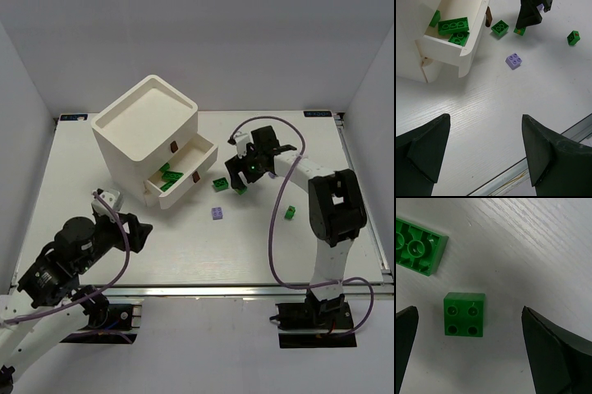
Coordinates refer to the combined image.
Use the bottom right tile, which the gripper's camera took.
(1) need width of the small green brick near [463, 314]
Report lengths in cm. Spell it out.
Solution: Three centimetres
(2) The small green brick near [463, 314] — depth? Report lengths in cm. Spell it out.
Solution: Sixteen centimetres
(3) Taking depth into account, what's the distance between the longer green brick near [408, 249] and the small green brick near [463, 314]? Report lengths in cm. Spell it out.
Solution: Six centimetres
